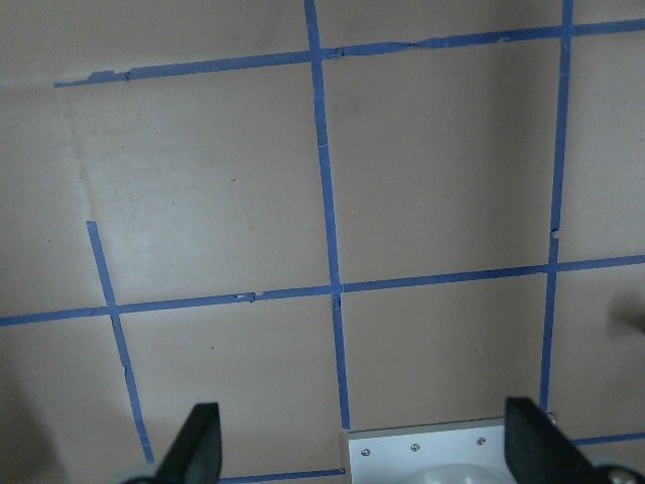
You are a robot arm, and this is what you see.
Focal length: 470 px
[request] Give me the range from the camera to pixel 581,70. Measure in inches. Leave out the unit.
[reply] 17.8
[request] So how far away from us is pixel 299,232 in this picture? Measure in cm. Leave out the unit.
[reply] 49.3
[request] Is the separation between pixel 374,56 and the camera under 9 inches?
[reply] no
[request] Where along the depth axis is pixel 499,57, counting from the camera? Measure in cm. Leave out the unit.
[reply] 44.7
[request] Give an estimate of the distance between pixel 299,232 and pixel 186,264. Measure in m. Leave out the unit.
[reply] 0.126
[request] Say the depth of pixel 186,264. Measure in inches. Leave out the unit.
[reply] 19.7
